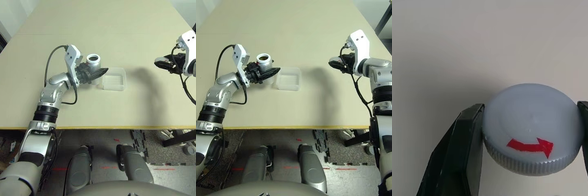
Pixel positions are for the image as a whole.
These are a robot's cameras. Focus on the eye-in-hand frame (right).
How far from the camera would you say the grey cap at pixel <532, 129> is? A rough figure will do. 11 centimeters.
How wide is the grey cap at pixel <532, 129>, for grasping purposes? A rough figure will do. 5 centimeters.
